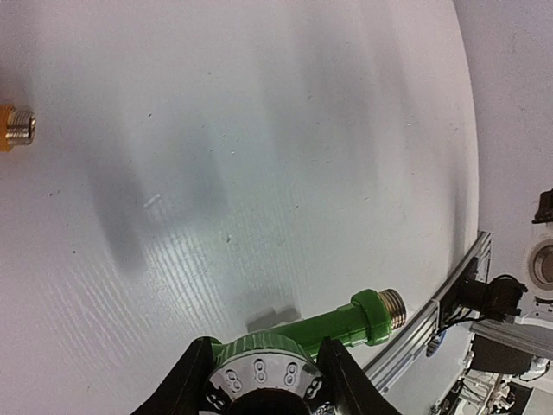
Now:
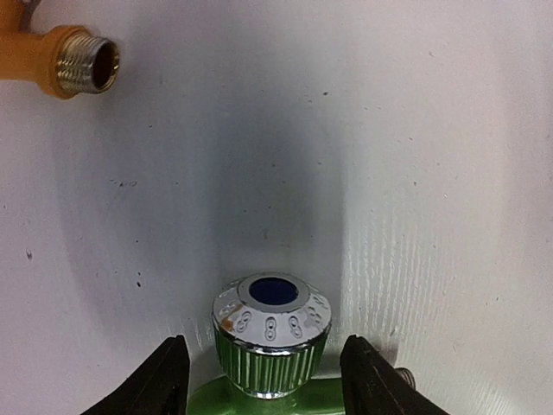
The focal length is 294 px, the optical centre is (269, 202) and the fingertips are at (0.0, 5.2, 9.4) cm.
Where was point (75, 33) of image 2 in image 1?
[12, 109]
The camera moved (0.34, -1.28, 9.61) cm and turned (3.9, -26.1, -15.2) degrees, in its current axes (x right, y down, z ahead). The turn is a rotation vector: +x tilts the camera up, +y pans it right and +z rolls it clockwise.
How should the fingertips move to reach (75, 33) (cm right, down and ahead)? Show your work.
Match in image 1: (12, 109)
Lens distortion: too large to triangulate
Estimated depth ≈ 7.4 cm
Right of the camera ≈ -6.6 cm
Down from the camera ≈ -5.8 cm
From the fingertips = (right, down, depth) - fingertips = (-6.6, -5.8, 7.4) - (0.0, 5.2, 9.4) = (-6.6, -11.0, -2.0) cm
Between the fingers? no
